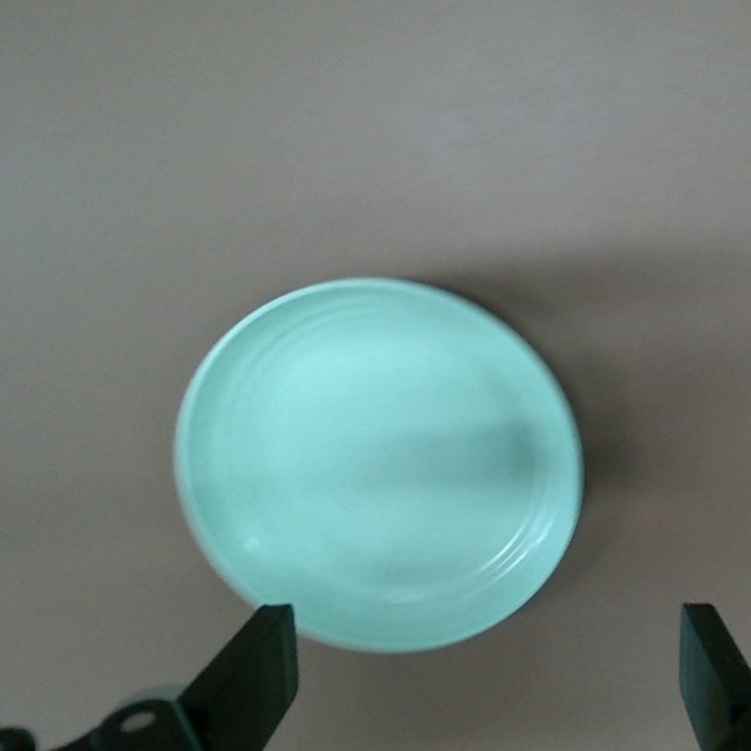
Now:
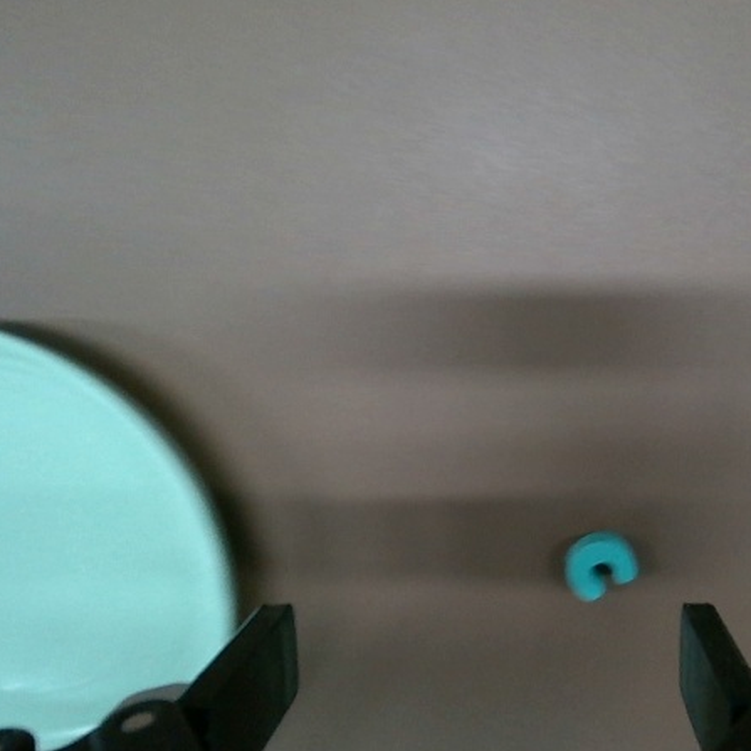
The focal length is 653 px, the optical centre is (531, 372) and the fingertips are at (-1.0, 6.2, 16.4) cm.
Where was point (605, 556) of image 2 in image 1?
out of view
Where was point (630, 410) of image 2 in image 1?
out of view
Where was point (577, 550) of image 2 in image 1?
out of view
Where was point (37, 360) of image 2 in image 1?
[441, 300]
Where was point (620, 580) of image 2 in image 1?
out of view
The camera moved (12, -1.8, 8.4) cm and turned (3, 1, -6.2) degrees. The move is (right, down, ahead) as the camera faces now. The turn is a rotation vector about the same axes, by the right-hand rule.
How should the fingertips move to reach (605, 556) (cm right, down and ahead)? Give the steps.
Same point in image 1: out of view, so can't triangulate
Estimated depth ≈ 24.4 cm
Right of the camera = (x - centre x) · depth / focal length = (605 - 531) · 24.4 / 653 = 2.8 cm
Down from the camera = (y - centre y) · depth / focal length = (556 - 372) · 24.4 / 653 = 6.9 cm
From the fingertips = (right, down, depth) - fingertips = (2.8, 6.9, 24.4) - (-1.0, 6.2, 16.4) = (3.8, 0.7, 8.0) cm
Would closing now pinch that exact spot? no
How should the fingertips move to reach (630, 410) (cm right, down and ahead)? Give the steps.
Same point in image 1: out of view, so can't triangulate
Estimated depth ≈ 24.1 cm
Right of the camera = (x - centre x) · depth / focal length = (630 - 531) · 24.1 / 653 = 3.7 cm
Down from the camera = (y - centre y) · depth / focal length = (410 - 372) · 24.1 / 653 = 1.4 cm
From the fingertips = (right, down, depth) - fingertips = (3.7, 1.4, 24.1) - (-1.0, 6.2, 16.4) = (4.7, -4.8, 7.7) cm
Would closing now pinch that exact spot? no
